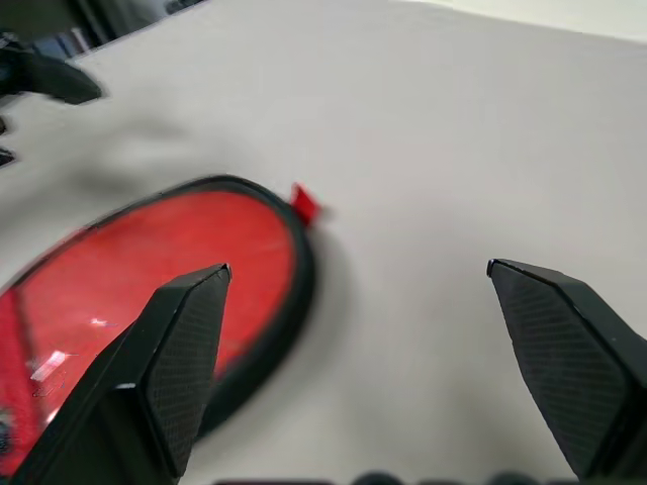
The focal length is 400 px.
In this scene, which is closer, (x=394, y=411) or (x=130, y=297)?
(x=394, y=411)

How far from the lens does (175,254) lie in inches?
9.62

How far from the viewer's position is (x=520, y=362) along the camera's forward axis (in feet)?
0.298

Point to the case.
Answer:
[153, 264]

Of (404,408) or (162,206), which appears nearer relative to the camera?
(404,408)

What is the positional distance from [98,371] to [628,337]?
3.38 inches

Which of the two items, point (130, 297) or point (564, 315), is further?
point (130, 297)

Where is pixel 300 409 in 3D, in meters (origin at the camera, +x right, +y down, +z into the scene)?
(-0.008, 0.069, 0.165)

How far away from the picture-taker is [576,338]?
7.0 cm

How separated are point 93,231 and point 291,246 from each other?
15.4 cm

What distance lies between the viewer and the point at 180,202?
0.274 metres

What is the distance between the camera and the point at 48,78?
0.256 meters

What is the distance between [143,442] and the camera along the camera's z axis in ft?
0.207

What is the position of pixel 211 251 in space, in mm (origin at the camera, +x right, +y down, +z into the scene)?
(-64, 5, 237)

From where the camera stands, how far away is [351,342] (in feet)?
0.592

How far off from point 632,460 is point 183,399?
0.249 ft

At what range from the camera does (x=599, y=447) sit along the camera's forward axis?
0.210 ft

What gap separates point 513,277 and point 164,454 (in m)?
0.082
